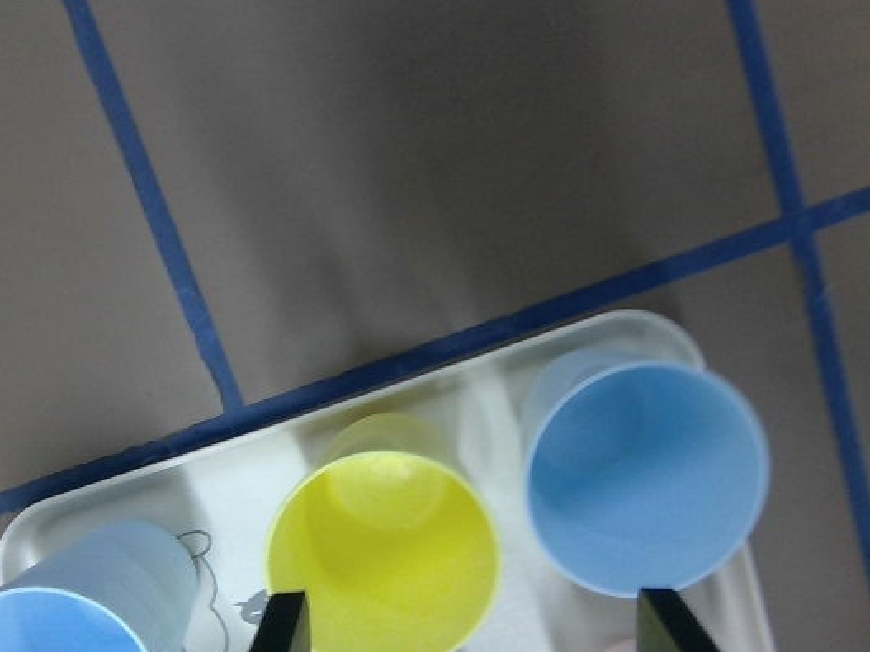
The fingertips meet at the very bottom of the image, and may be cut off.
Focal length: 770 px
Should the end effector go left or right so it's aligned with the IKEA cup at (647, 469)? Right
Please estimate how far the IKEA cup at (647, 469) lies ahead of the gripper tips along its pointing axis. About 140 mm
